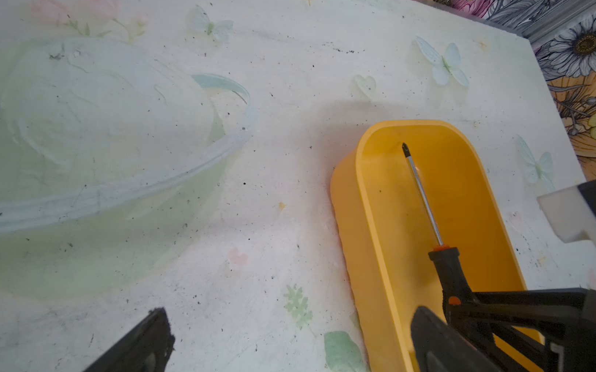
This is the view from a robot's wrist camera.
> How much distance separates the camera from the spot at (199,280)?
Roughly 0.196 metres from the viewpoint.
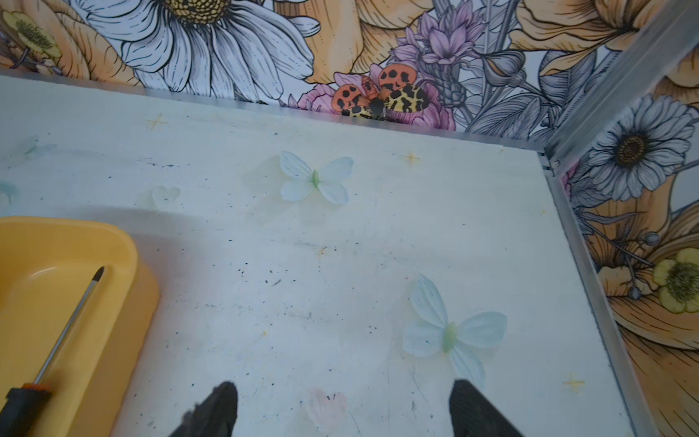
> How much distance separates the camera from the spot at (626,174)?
Roughly 0.375 metres from the viewpoint.
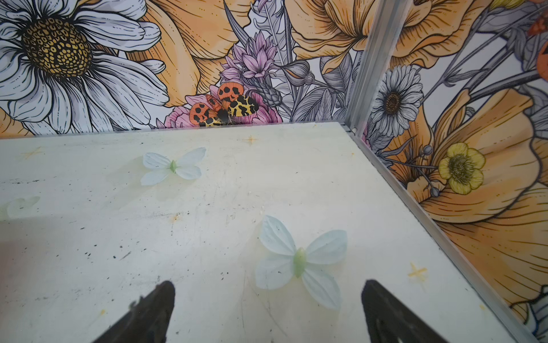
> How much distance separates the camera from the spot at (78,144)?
Roughly 0.346 metres from the viewpoint.
